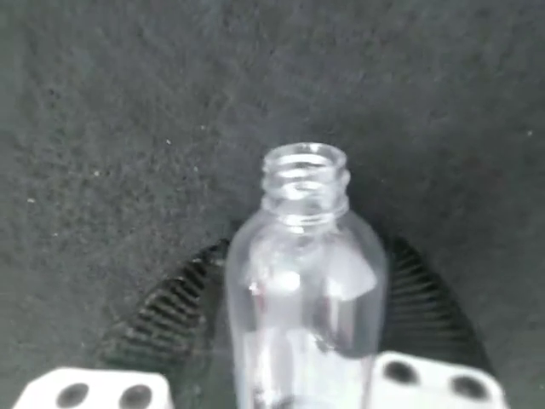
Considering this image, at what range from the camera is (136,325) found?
9.5 cm

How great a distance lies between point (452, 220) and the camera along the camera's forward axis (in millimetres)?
113

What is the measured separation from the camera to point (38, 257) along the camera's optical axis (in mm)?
125

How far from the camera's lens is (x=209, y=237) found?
11.9cm

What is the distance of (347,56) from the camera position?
95mm

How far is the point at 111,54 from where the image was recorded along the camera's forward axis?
0.098 meters

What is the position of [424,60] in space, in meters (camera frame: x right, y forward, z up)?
(0.038, 0.095, 0.034)

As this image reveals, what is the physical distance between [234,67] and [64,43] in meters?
0.043

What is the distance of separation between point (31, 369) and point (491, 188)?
0.172 meters

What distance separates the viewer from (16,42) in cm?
9.7

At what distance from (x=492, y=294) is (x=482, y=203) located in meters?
0.034

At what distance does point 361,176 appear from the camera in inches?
4.27

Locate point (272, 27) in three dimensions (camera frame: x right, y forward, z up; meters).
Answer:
(0.001, 0.093, 0.042)

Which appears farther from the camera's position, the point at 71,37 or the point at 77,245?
the point at 77,245

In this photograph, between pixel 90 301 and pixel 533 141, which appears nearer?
pixel 533 141

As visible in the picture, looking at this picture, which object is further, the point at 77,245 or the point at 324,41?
the point at 77,245

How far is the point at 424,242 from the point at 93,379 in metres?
0.094

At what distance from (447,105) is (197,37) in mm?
65

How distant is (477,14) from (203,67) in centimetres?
6.6

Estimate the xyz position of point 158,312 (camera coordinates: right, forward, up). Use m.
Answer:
(-0.028, 0.100, -0.029)

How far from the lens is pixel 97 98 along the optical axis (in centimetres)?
10.3
